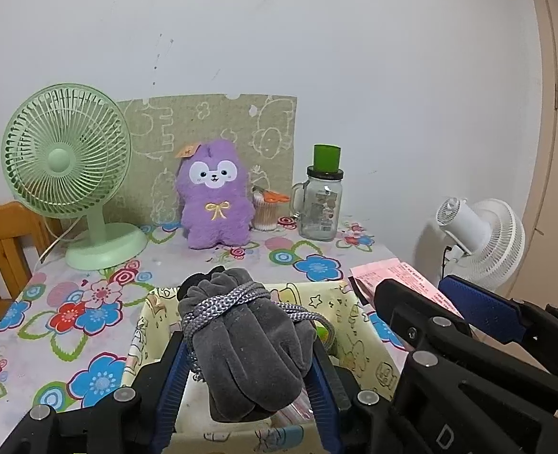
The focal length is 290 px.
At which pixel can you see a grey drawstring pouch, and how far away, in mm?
[250,350], 92 mm

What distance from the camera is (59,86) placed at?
0.30 metres

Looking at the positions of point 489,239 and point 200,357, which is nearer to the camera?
point 200,357

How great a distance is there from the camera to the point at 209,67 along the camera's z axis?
54.8 centimetres

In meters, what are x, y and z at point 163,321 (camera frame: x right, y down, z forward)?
(-0.111, 0.091, 0.258)

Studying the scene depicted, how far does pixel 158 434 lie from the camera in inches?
2.34

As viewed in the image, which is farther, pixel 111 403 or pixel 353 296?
pixel 353 296

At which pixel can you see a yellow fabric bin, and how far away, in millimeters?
[355,326], 253 millimeters

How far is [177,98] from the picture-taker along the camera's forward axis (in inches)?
21.94

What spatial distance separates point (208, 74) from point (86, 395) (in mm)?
608

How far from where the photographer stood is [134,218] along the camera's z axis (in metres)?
0.63

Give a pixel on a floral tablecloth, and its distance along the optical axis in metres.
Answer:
(88, 312), 0.350 metres

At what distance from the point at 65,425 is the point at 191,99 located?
62.3 centimetres

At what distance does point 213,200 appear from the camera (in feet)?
1.76

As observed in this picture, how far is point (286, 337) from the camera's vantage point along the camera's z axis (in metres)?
0.10

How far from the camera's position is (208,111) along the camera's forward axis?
58.7 cm

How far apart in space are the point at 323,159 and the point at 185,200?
0.28 m

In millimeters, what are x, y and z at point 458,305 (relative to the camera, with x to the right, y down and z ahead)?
(97, 38, 131)

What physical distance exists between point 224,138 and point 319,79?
0.849ft

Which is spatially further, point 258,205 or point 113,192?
point 258,205
